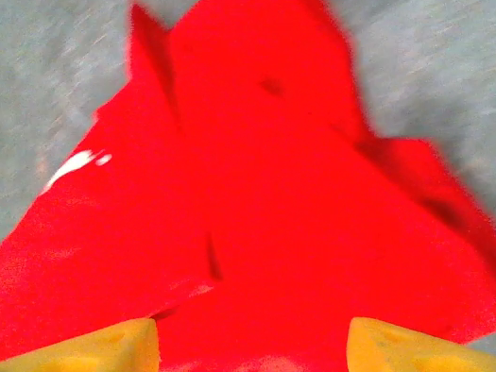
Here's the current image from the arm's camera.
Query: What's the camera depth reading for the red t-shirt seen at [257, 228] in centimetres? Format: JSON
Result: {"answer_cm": 20.3}
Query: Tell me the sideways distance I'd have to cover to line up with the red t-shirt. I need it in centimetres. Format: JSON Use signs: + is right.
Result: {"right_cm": 0.3}
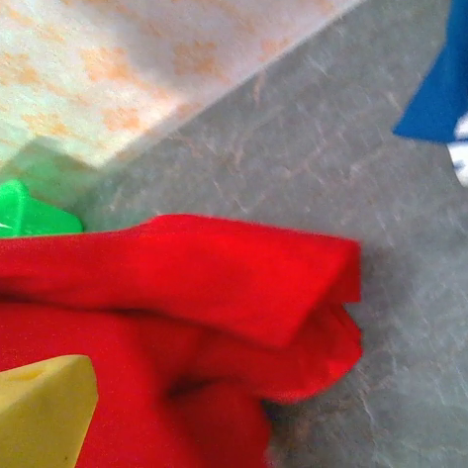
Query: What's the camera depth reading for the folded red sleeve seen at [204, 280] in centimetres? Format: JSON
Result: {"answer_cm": 22.3}
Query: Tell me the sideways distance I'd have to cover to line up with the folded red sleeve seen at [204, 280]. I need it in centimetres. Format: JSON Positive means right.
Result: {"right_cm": -4.8}
